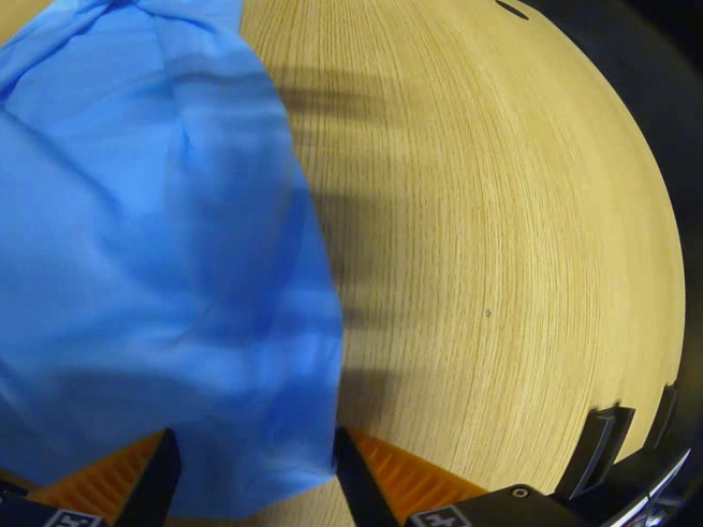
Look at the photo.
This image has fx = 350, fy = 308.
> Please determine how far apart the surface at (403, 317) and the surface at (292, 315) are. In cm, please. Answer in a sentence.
The distance from the surface at (403, 317) to the surface at (292, 315) is 4.8 centimeters.
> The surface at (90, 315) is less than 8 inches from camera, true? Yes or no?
yes
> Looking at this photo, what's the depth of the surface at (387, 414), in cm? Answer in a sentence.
Along the camera's viewing axis, the surface at (387, 414) is 13.6 centimeters out.
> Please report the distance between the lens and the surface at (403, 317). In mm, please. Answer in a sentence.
The range from the camera to the surface at (403, 317) is 146 millimeters.
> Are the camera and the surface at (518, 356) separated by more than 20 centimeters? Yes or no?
no
